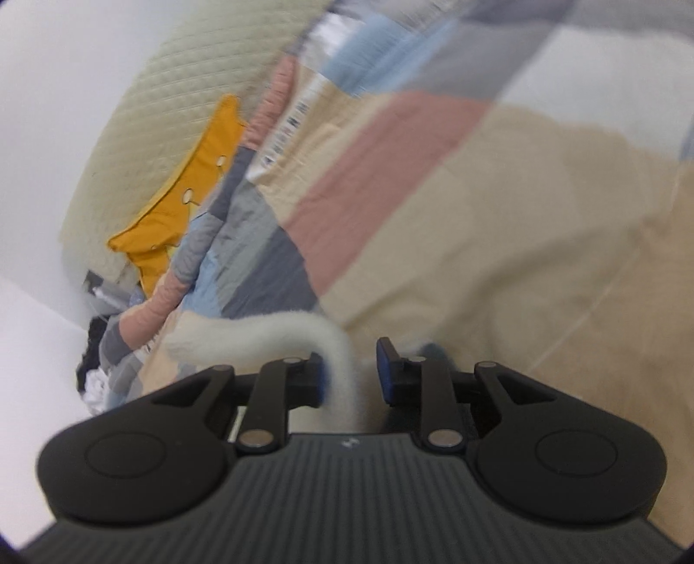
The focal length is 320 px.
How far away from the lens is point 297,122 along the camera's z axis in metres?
0.563

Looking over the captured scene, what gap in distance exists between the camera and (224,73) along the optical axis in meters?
0.853

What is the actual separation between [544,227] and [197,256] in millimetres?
681

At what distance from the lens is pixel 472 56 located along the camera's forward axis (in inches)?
12.77

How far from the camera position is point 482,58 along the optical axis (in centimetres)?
31.0

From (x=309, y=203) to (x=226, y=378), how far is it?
0.356 m

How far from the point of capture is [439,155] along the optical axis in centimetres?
28.0

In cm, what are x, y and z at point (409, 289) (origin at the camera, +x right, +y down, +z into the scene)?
(3.8, 1.4, 21.7)

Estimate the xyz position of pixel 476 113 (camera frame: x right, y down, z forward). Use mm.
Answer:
(119, -151, 269)

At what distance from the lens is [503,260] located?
0.543ft

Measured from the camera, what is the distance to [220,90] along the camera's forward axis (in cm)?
87.8

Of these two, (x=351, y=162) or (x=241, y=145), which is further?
(x=241, y=145)

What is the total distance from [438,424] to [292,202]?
43.9 cm

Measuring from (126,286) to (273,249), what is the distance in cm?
109.1

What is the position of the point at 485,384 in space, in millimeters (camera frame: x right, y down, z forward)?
(36, 31, 78)

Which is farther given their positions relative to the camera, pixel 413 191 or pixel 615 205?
pixel 413 191

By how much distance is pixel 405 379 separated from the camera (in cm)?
9.3

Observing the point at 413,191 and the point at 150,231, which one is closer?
the point at 413,191

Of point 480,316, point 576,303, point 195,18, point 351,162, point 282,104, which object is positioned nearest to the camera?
point 576,303

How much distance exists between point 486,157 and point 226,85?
975mm

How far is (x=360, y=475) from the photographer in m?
0.047

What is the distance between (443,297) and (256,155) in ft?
1.902

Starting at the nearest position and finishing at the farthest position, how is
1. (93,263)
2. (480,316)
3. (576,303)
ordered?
(576,303)
(480,316)
(93,263)
